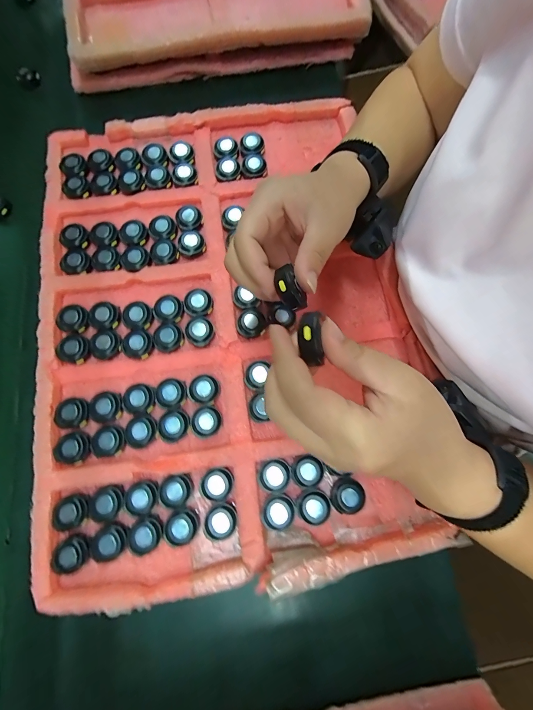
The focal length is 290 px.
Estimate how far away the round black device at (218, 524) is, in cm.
25.7
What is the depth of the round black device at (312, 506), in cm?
26.0
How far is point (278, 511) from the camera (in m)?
0.257
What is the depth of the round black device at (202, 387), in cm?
28.3
